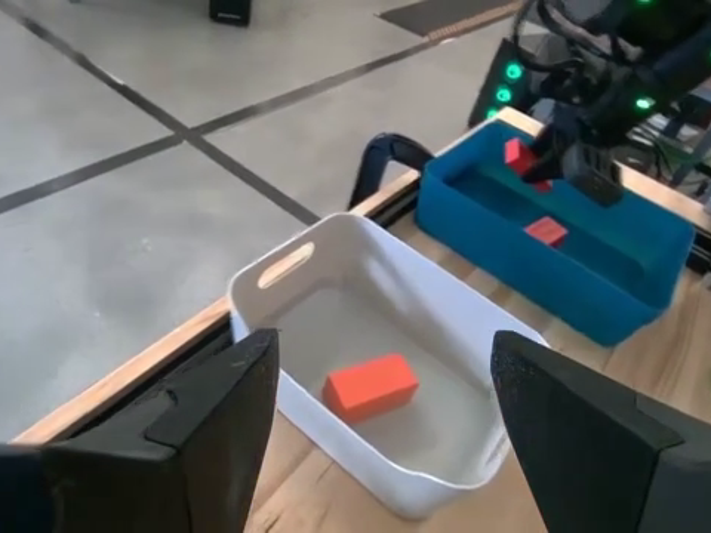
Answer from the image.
Question: Determine whether the orange-red block located at (x=371, y=384) is positioned farther from the camera than the surface at (x=163, y=282). Answer yes or no.
Answer: no

Question: Give me the depth of the surface at (x=104, y=132). Give it in cm.
Answer: 193.2 centimetres

Question: Depth to the surface at (x=526, y=314), please. Give it in cm.
Answer: 45.6 centimetres

Question: Which one is more distant from the lens: the surface at (x=366, y=508) or the surface at (x=356, y=82)?
Answer: the surface at (x=356, y=82)

